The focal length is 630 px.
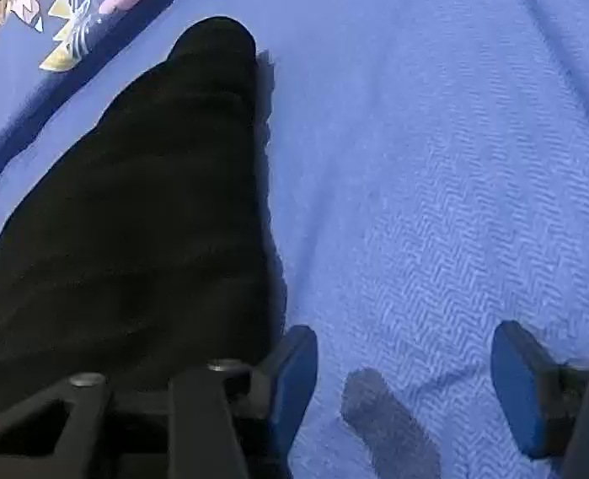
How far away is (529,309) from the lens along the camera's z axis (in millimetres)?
152

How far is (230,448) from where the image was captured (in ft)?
0.25

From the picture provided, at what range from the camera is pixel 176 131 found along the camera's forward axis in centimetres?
25.3

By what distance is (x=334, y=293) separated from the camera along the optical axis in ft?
0.66

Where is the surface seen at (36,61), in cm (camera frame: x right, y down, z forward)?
(-21.6, -14.0, 47.5)

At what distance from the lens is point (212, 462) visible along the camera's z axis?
72 mm

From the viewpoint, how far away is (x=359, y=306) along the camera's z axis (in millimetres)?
192

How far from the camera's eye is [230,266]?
220 mm

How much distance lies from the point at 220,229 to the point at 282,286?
3.1cm

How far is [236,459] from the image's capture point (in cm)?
7.3

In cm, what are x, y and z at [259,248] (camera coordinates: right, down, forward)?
(-1.3, 0.3, 22.8)

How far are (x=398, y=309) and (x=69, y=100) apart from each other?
37.2 centimetres

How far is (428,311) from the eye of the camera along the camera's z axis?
0.573ft

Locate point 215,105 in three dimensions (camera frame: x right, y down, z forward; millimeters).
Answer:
(-34, -55, 261)
